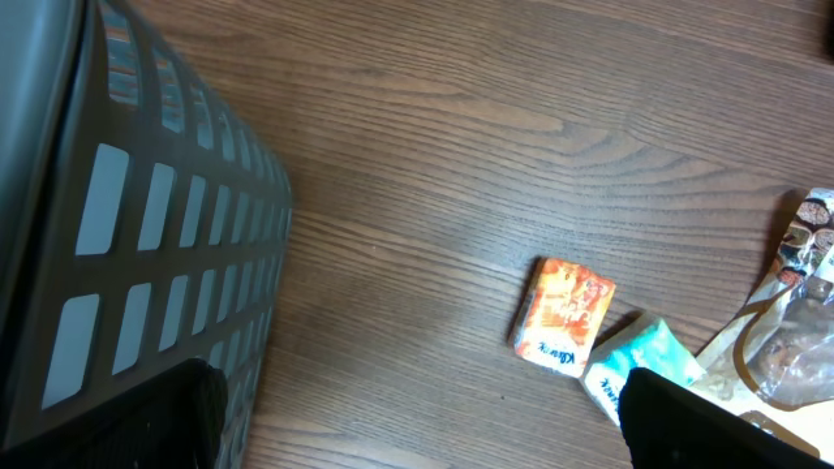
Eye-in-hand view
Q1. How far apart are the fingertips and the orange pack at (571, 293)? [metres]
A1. About 0.238 m.

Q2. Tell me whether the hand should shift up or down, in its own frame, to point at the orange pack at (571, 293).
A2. Down.

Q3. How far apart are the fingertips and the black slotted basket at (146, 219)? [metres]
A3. About 0.090 m.

